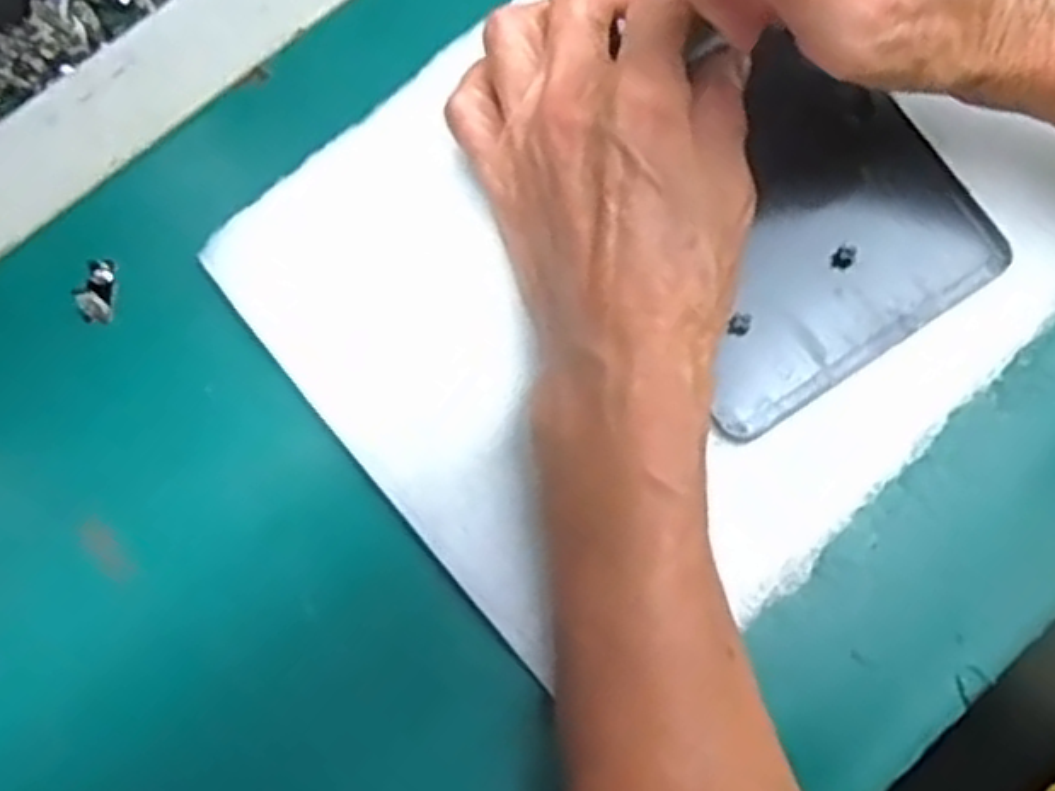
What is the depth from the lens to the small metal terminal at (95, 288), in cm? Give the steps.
Edge pixels: (95, 260), (95, 323)
True size parallel to the image plane ≈ 2.0 cm
Apparent size = 323 - 260 = 63 px
Focal length ≈ 1120 px
Depth = focal length * true size / apparent size = 1120 * 2.0 / 63 = 35.6 cm
